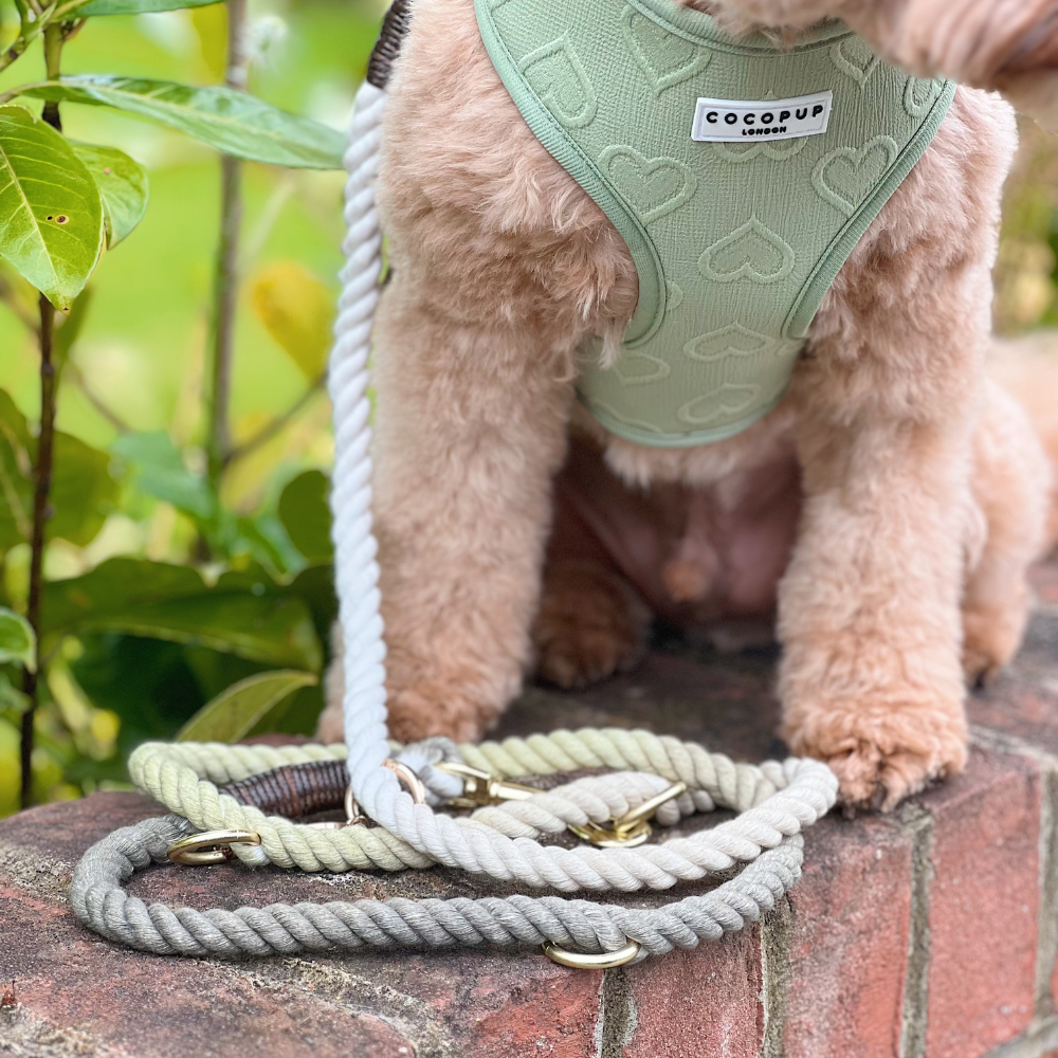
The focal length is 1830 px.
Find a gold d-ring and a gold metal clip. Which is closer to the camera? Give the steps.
Gold d-ring: at (591, 960), depth ≈ 59.0 cm
Gold metal clip: at (627, 823), depth ≈ 66.4 cm
Comparison: 59.0 < 66.4
Answer: gold d-ring
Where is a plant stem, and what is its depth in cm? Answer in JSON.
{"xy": [41, 454], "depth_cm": 74.3}
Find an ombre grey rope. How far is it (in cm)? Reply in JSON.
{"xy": [403, 915], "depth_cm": 59.1}
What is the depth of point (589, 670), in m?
0.857
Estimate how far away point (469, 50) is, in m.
0.633
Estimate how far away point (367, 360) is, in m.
0.719
